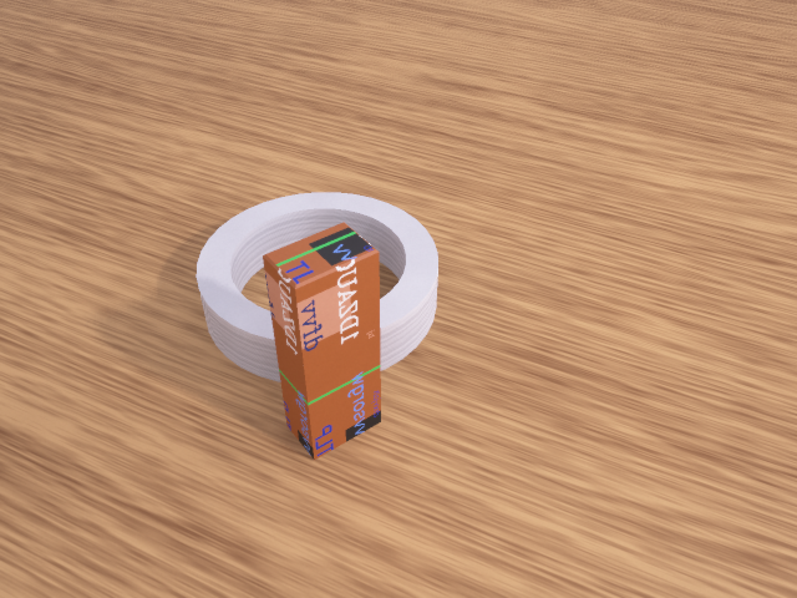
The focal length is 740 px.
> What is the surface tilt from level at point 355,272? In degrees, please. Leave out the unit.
90
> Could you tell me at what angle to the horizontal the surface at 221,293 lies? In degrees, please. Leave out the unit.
0
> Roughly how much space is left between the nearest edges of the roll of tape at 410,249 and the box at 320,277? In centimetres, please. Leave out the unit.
0.6
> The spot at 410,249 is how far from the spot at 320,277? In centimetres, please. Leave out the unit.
11.1
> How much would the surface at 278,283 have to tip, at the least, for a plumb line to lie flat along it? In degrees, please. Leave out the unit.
0
